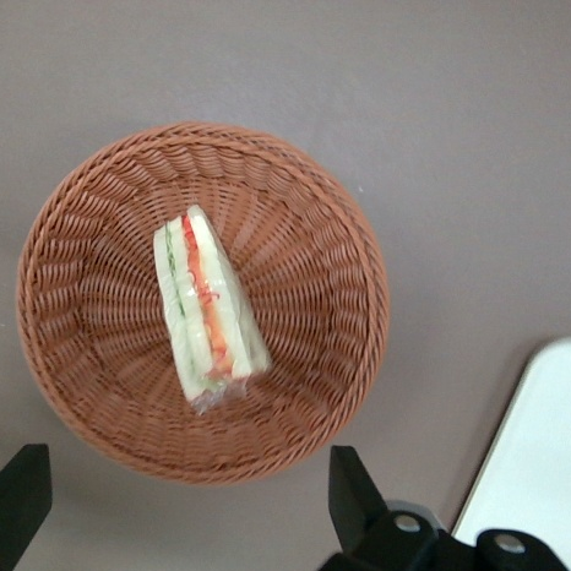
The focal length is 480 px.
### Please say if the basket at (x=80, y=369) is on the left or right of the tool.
Left.

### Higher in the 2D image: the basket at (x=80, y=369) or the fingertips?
The basket at (x=80, y=369).

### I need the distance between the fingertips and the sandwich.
160 mm.

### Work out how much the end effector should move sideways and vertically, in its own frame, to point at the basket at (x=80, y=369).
Left: 116 mm / down: 49 mm.

